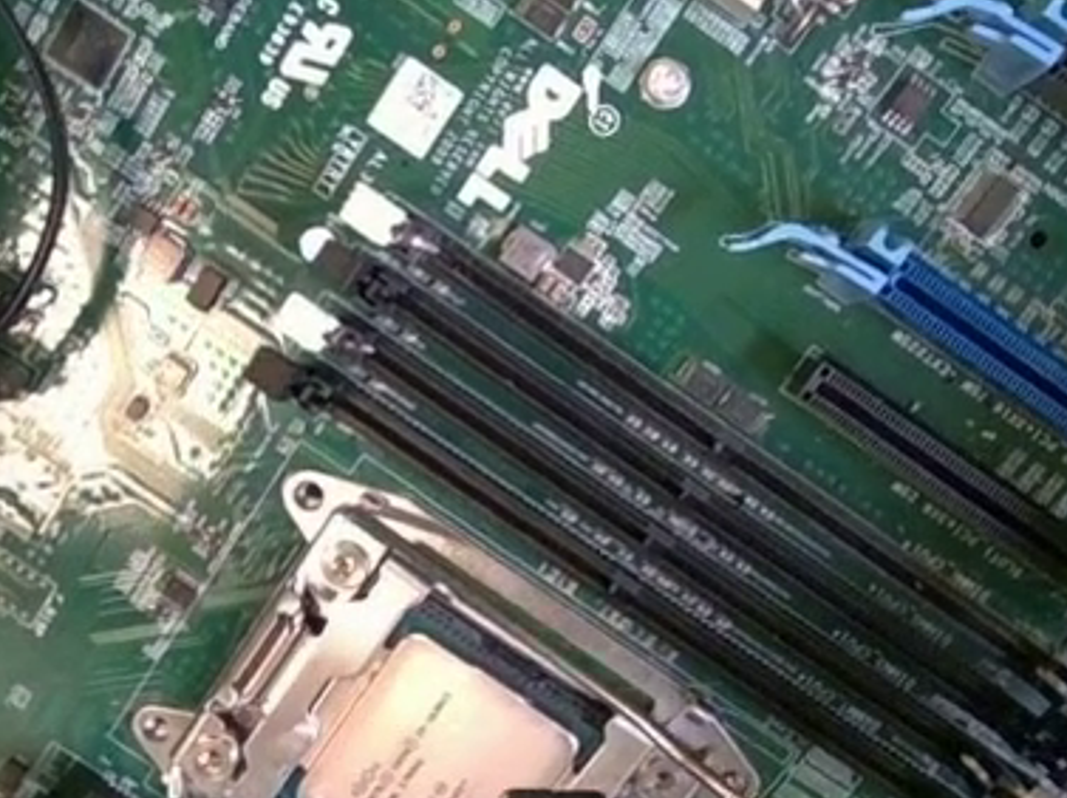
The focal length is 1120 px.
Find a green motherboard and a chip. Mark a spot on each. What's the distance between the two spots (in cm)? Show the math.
Green motherboard: pixel (63, 547), depth ~ 20.8 cm
Chip: pixel (89, 43), depth ~ 18.8 cm
Difference in the image plane ~ 8.7 cm
Depth difference = 20.8 - 18.8 = 2.0 cm
Total distance = sqrt(difference in the image plane**2 + depth difference**2) = sqrt(8.7**2 + 2.0**2) = 8.9 cm
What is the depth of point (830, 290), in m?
0.185
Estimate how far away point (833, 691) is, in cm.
19.8
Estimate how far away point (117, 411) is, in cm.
20.1
